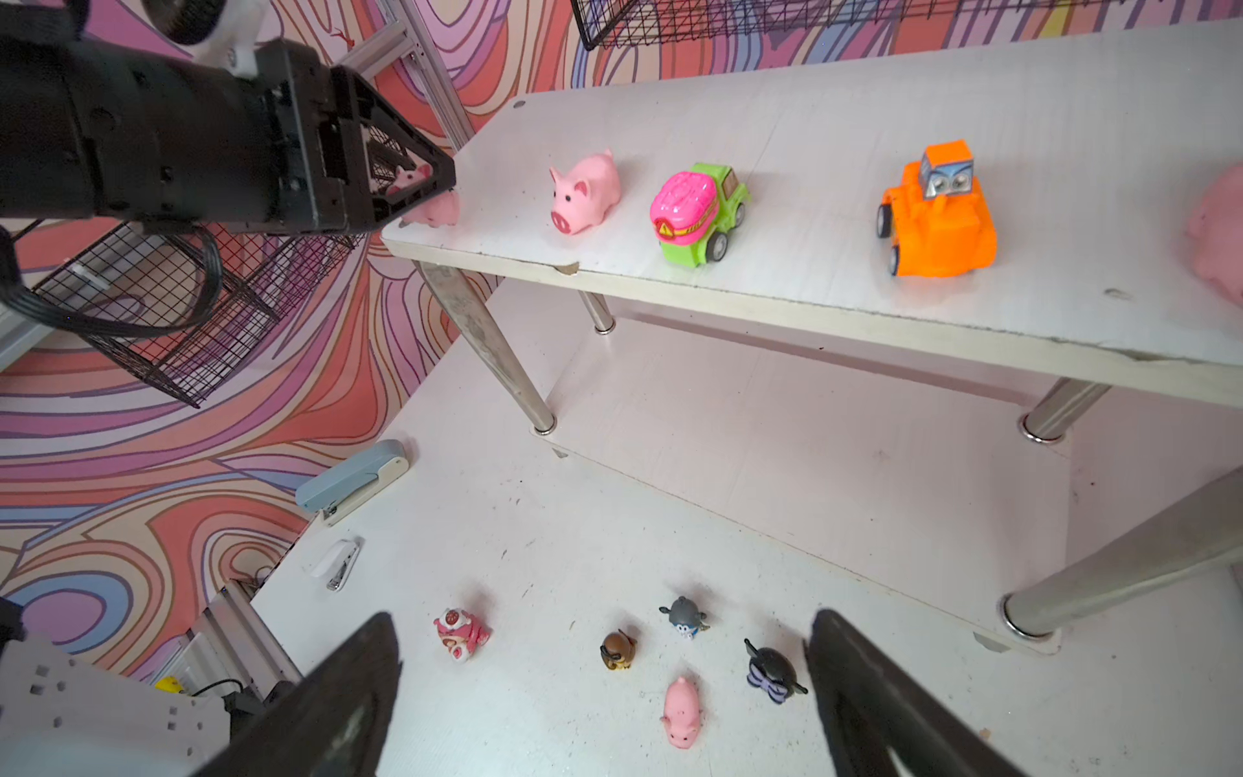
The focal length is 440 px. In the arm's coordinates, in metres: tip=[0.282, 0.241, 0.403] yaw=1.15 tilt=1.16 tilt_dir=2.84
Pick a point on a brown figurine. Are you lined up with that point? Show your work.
Brown figurine: at (619, 645)
Spot straight below the gripper: (718, 735)
Gap right in the picture: about -0.081 m
Gap up in the picture: about 0.063 m
Picture right, in the arm's axes = (cos(yaw), sin(yaw)) = (cos(1.15), sin(1.15)) = (0.408, 0.913)
Picture up, in the arm's axes = (-sin(yaw), cos(yaw)) = (-0.913, 0.408)
Move = gap right * picture right + gap up * picture up = -0.081 * (0.408, 0.913) + 0.063 * (-0.913, 0.408) = (-0.091, -0.048) m
Target = tip + move = (0.282, 0.241) + (-0.091, -0.048) = (0.191, 0.193) m
Distance to move = sqrt((-0.091)^2 + (-0.048)^2) = 0.103 m
Lined up (within 0.02 m)? 0.103 >= 0.02, so no
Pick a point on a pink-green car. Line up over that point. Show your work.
Pink-green car: at (696, 212)
Spot straight below the gripper: (718, 735)
Gap right in the picture: about 0.040 m, ignoring height (the point only appears left of the landing spot because of the viewpoint)
Gap up in the picture: about 0.156 m
Picture right, in the arm's axes = (cos(yaw), sin(yaw)) = (cos(1.15), sin(1.15)) = (0.408, 0.913)
Picture up, in the arm's axes = (-sin(yaw), cos(yaw)) = (-0.913, 0.408)
Move = gap right * picture right + gap up * picture up = 0.040 * (0.408, 0.913) + 0.156 * (-0.913, 0.408) = (-0.126, 0.100) m
Target = tip + move = (0.282, 0.241) + (-0.126, 0.100) = (0.156, 0.341) m
Distance to move = sqrt((-0.126)^2 + 0.100^2) = 0.161 m
Lined up already (within 0.02 m)? 0.161 >= 0.02, so no
